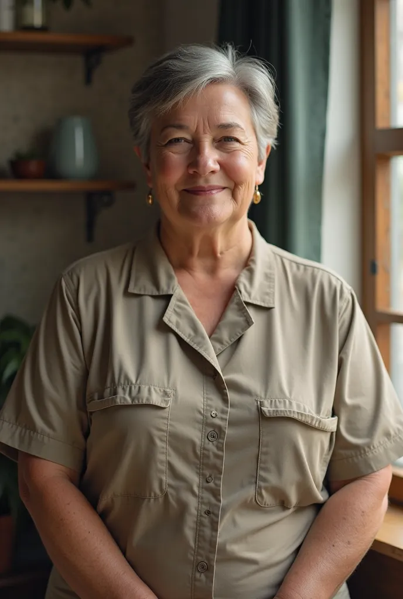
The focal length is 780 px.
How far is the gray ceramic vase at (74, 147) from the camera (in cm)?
257.4
